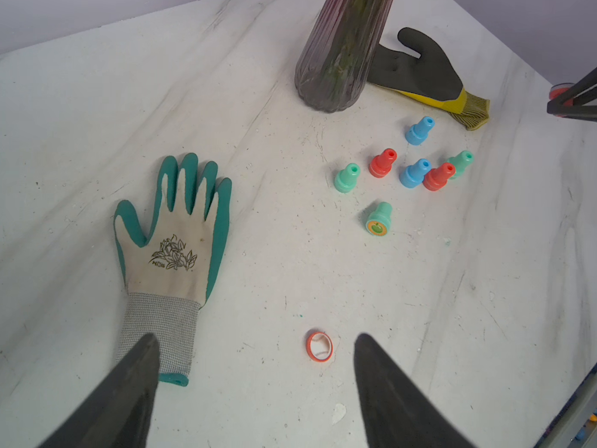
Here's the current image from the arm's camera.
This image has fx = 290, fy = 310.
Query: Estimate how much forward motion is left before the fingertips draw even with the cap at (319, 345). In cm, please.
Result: 13.3 cm
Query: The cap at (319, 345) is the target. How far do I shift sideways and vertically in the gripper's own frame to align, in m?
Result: 0.060 m right, then 0.181 m down
